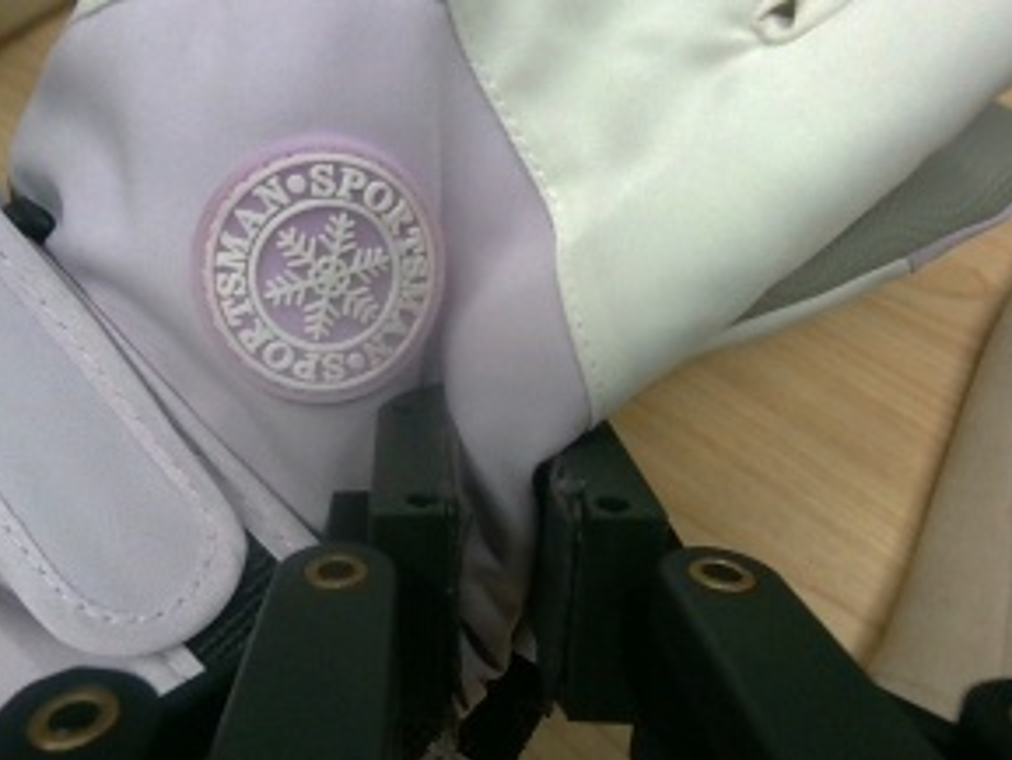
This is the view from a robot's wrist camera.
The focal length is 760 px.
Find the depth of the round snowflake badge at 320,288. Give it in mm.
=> 79
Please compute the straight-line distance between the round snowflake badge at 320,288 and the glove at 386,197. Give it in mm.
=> 11
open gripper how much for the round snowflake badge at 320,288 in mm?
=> 25
